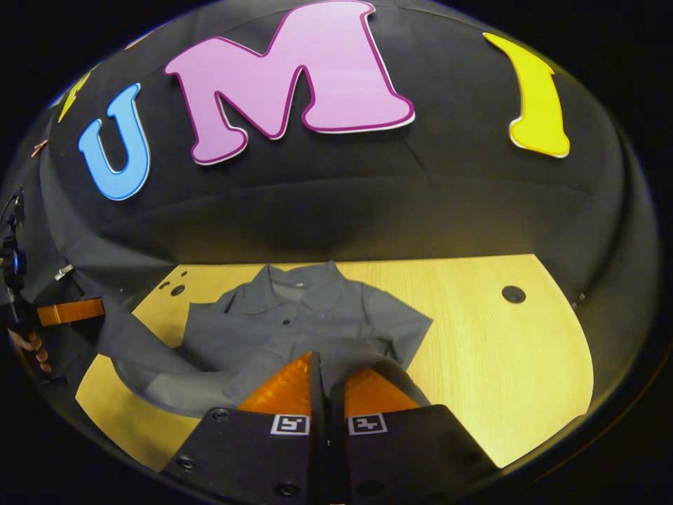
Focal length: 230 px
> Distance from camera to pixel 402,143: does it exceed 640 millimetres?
no
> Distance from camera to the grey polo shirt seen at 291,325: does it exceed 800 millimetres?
no
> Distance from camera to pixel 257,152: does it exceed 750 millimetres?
no
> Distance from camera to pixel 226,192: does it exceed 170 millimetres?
yes
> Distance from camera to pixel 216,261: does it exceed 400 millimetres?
yes
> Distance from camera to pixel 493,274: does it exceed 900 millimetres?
no
